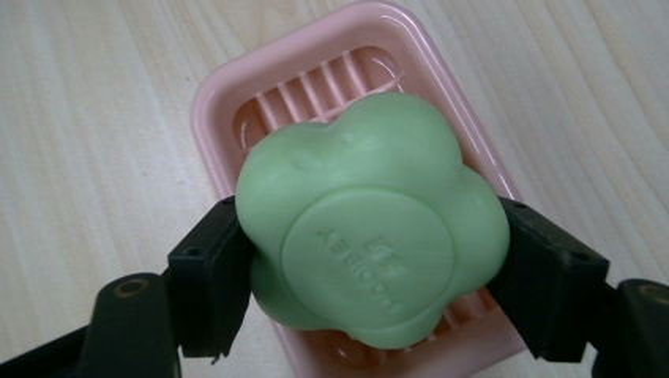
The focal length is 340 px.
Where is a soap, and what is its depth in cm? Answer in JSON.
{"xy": [373, 219], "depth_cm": 6.5}
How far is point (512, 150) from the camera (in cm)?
13.6
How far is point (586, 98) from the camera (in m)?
0.14
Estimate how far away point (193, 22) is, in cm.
15.3
